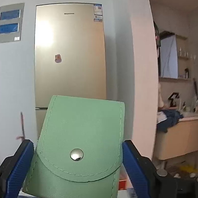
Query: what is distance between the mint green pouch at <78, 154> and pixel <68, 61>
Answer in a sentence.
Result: As the crow flies, the mint green pouch at <78, 154> to pixel <68, 61> is 1.00 metres.
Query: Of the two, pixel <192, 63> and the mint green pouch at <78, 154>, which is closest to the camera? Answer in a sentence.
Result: Of pixel <192, 63> and the mint green pouch at <78, 154>, nearest the camera position is the mint green pouch at <78, 154>.
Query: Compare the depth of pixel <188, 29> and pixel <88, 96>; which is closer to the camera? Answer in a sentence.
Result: For pixel <188, 29> versus pixel <88, 96>, closer to the camera is pixel <88, 96>.
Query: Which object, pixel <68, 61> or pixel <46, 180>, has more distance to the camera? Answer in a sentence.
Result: When pixel <68, 61> and pixel <46, 180> are compared by camera distance, the farther is pixel <68, 61>.
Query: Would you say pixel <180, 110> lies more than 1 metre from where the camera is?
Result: Yes
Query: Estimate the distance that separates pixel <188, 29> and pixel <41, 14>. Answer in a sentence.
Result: A string stretched from pixel <188, 29> to pixel <41, 14> would measure 2.02 metres.
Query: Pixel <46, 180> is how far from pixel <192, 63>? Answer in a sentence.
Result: Measured in 3D, the distance from pixel <192, 63> to pixel <46, 180> is 2.29 metres.
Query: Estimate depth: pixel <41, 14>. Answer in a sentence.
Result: In this image, the depth of pixel <41, 14> is roughly 0.97 metres.
